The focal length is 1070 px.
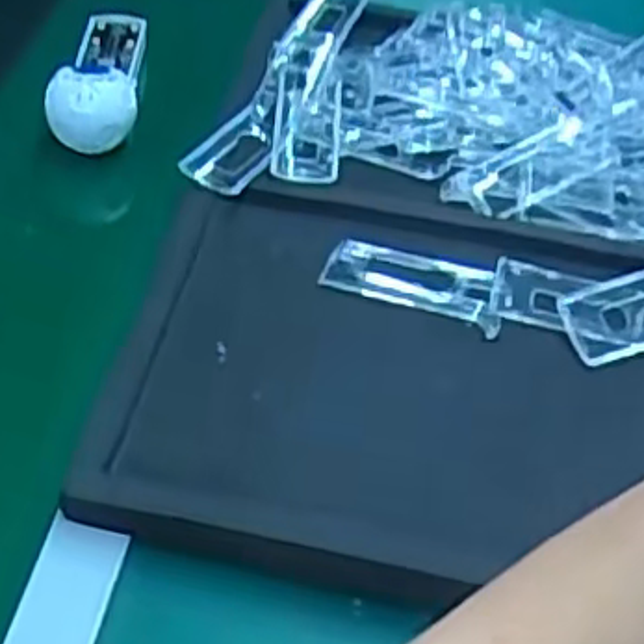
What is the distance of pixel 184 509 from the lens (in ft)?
1.66

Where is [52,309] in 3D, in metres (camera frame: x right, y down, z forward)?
(-0.174, -0.008, 0.680)

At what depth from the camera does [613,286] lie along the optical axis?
2.151ft

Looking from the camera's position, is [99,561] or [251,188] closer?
[99,561]

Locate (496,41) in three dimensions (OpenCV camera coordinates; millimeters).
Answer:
(135, -219, 862)

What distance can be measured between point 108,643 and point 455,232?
1.115 feet

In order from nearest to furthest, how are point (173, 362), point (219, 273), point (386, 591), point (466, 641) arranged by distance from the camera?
1. point (466, 641)
2. point (386, 591)
3. point (173, 362)
4. point (219, 273)

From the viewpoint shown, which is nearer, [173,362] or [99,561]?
[99,561]

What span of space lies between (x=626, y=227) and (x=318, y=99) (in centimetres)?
22.4

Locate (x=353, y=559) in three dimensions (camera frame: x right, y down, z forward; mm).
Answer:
(14, 110, 502)

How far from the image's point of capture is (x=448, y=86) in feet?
2.66

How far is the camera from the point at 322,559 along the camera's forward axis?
1.655 feet

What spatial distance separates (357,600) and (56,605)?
0.15 meters

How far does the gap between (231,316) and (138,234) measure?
0.629 ft

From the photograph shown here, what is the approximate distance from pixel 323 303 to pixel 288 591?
0.628 feet

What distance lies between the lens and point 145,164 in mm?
811

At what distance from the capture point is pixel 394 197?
0.72 metres

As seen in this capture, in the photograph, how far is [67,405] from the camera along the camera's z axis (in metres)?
0.68

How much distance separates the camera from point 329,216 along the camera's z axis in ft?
2.33

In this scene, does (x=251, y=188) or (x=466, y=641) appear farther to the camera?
(x=251, y=188)

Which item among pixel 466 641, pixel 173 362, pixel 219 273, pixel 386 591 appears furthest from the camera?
pixel 219 273

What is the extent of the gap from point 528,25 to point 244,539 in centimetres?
54.7

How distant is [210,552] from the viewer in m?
0.53
